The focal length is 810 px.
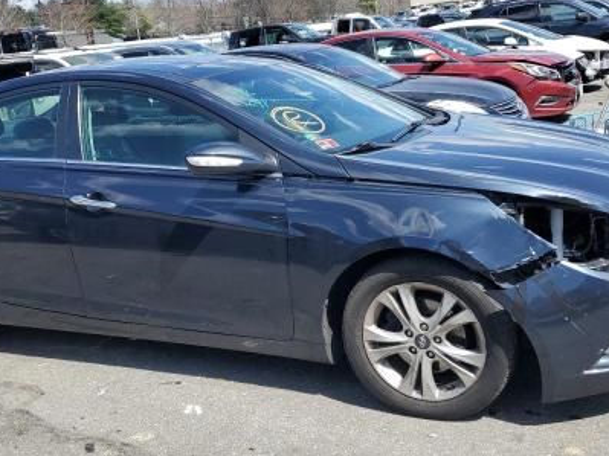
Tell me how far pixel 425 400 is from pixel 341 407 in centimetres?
43

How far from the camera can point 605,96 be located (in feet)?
50.0

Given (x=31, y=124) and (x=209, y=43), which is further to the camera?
(x=209, y=43)

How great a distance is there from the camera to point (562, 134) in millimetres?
4191

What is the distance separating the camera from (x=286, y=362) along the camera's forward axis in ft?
14.4

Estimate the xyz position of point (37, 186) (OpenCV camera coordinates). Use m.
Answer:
(-1.42, -0.22, 4.27)

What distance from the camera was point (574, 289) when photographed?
3249 mm

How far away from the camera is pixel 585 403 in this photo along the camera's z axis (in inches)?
144

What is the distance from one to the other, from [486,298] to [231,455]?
50.1 inches

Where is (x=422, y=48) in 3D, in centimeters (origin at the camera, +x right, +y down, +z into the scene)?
(183, -280, 1271)

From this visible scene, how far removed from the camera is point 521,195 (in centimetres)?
335

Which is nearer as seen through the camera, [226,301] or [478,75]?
[226,301]

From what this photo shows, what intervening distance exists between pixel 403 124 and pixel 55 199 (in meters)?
1.90

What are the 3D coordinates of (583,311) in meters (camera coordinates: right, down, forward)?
(1.11, 0.33, 3.25)

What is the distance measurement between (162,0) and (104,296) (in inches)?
2744

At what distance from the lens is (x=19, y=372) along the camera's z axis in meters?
4.57

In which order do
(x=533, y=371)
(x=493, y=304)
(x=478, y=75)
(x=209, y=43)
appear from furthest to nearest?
1. (x=209, y=43)
2. (x=478, y=75)
3. (x=533, y=371)
4. (x=493, y=304)

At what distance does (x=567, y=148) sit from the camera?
3.89m

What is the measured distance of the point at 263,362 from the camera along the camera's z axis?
14.4ft

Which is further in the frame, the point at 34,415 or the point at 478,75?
the point at 478,75

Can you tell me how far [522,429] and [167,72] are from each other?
8.07 feet

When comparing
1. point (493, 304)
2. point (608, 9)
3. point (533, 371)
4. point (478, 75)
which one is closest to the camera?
point (493, 304)

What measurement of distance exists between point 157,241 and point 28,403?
1.12 meters
